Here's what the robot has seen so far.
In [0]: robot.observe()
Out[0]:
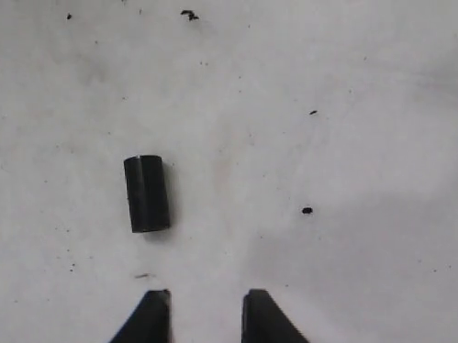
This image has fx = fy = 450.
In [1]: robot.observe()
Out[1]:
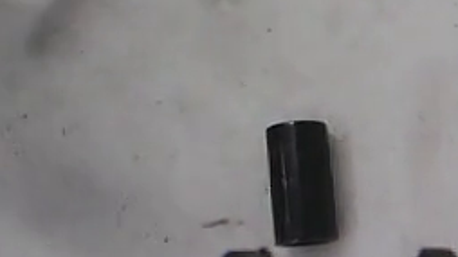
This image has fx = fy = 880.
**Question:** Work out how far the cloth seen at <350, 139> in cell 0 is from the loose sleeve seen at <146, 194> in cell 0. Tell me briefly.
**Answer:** Estimated: 9.6cm.

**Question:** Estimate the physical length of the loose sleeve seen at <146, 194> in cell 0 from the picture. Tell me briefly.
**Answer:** About 3.5cm.

